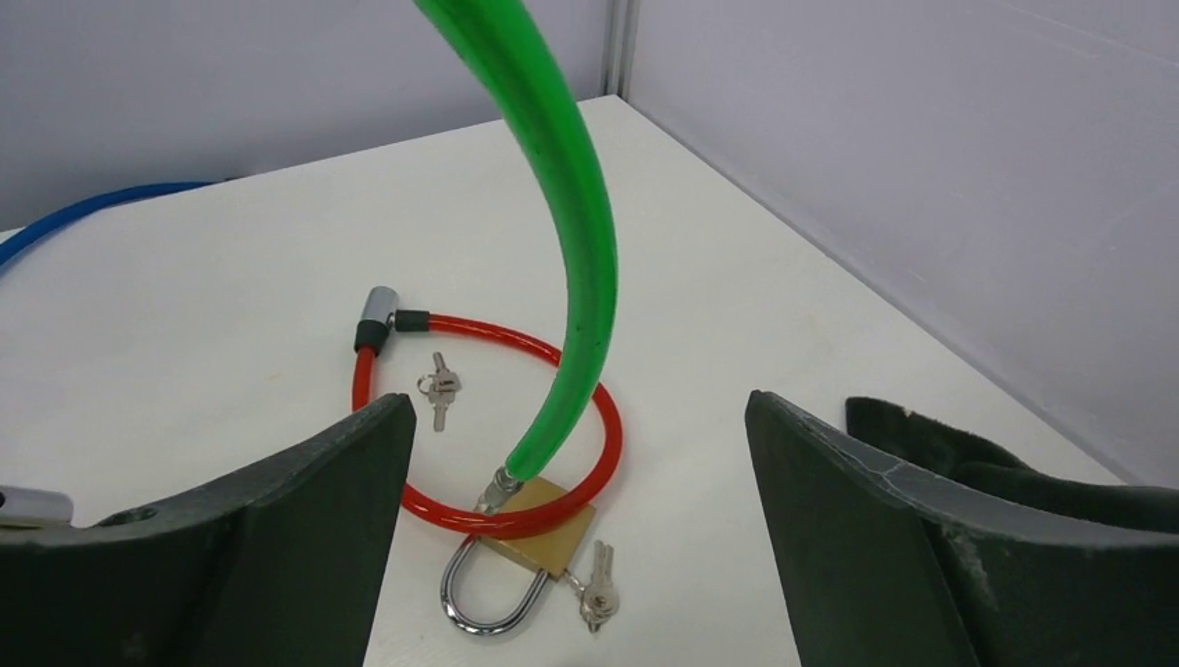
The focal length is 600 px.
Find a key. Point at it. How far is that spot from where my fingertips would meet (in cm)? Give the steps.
Where the fingertips would meet: pixel (580, 403), depth ≈ 15.0 cm
Key: pixel (599, 596), depth ≈ 35.0 cm
Ahead = object depth − fingertip depth = 35.0 − 15.0 = 20.0 cm
Right of the fingertips ≈ 0.9 cm
Down from the fingertips ≈ 13.6 cm
Straight-line distance = √(ahead² + right² + down²) = √(20.0² + 0.9² + 13.6²) = 24.2 cm
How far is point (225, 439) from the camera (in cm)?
40.6
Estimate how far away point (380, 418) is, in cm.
12.2
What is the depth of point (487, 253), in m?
0.559
